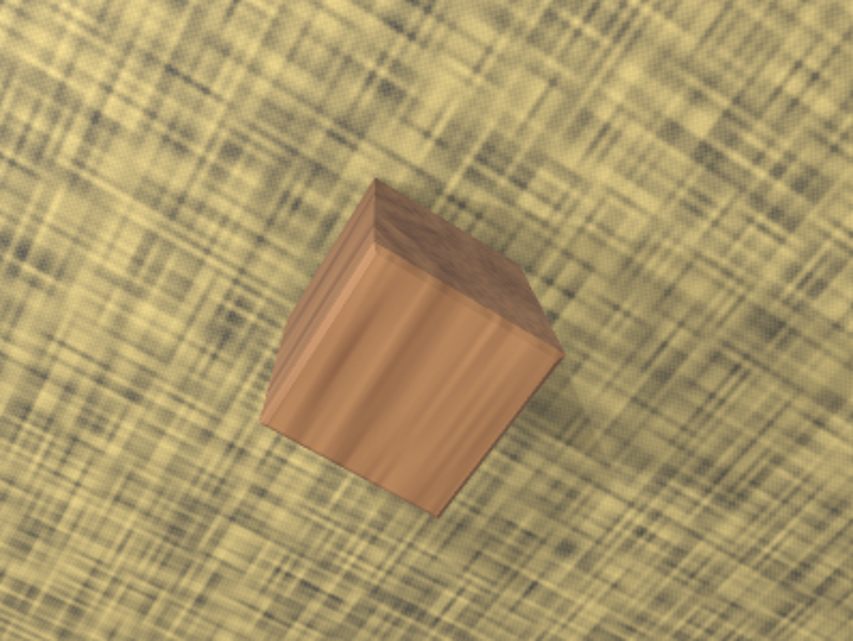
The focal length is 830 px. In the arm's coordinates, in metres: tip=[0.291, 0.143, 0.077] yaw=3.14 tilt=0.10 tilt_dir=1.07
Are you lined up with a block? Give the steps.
Block: at (410, 352)
Spot straight below the gripper: (410, 377)
Gap right in the image ~ 0.000 m
Gap up in the image ~ 0.005 m
Image right, in the arm's axes = (cos(yaw), sin(yaw)) = (cos(3.14), sin(3.14)) = (-1.000, 0.002)
Image up, in the arm's axes = (-sin(yaw), cos(yaw)) = (-0.002, -1.000)
Move = gap right * image right + gap up * image up = 0.000 * (-1.000, 0.002) + 0.005 * (-0.002, -1.000) = (0.000, -0.005) m
New position = tip + move = (0.291, 0.143) + (0.000, -0.005) = (0.291, 0.138) m
Length of the move = sqrt(0.000**2 + (-0.005)**2) = 0.005 m
Lined up (within 0.02 m)? 0.005 < 0.02, so yes
